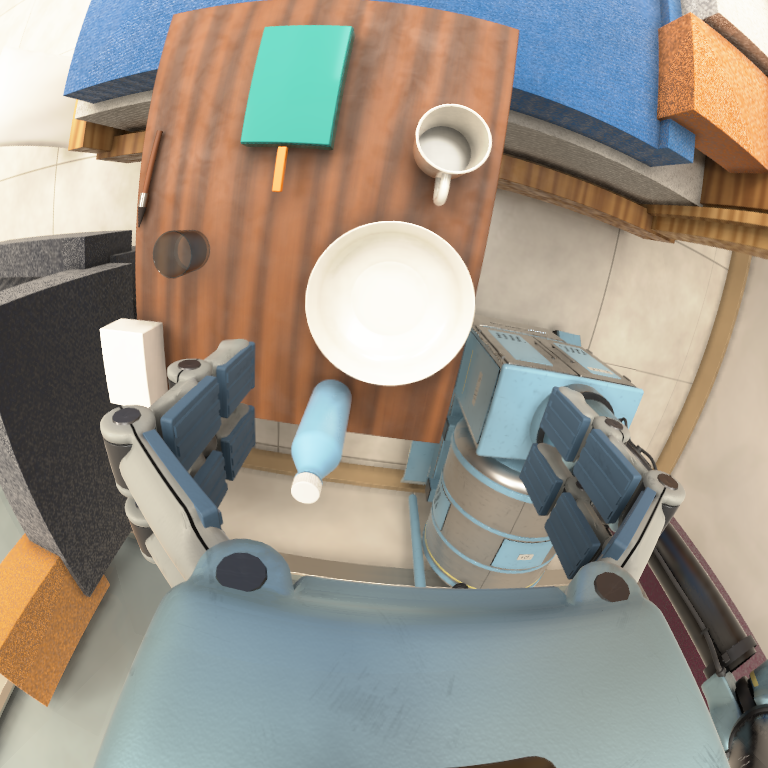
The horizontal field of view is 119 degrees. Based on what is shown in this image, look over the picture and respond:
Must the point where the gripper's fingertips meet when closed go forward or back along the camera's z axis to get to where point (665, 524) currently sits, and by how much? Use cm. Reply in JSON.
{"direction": "back", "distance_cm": 6.8}

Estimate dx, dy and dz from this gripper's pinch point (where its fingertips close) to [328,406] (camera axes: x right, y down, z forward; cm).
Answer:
(-7.7, 1.5, 31.6)

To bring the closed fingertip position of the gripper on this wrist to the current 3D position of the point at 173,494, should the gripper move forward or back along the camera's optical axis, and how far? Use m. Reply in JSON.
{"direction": "back", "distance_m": 0.090}

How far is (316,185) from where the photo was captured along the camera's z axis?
16.85 inches

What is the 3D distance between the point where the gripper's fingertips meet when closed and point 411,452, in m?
1.222

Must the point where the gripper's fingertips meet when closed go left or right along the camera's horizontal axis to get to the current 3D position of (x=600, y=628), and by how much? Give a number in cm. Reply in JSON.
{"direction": "right", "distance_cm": 2.6}

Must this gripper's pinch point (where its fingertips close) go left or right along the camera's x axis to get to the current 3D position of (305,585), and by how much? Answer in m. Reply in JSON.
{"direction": "left", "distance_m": 0.019}

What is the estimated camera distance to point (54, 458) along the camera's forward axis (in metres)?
0.538

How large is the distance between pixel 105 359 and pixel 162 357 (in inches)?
3.87

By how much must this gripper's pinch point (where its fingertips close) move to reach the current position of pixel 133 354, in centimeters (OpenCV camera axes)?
(-38.0, -5.7, 31.3)

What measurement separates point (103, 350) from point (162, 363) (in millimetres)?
104

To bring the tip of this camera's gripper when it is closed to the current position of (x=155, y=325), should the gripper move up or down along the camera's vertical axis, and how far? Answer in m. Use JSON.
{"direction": "up", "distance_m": 0.103}

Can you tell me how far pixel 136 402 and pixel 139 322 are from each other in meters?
0.127

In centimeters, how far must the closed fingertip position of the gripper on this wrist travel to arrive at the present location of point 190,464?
8.4

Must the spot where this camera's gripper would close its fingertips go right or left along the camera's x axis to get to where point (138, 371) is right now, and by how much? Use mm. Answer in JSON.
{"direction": "left", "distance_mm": 378}

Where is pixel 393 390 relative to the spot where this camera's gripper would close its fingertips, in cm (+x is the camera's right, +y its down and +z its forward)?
(0.7, -0.4, 40.2)

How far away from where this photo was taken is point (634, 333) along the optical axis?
4.265ft

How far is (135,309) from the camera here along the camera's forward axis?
87.6cm

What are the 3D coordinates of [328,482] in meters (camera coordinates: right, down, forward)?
(-0.225, 0.399, 1.447)

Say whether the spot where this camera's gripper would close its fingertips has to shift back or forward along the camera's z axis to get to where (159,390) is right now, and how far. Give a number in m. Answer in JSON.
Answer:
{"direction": "forward", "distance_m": 0.373}
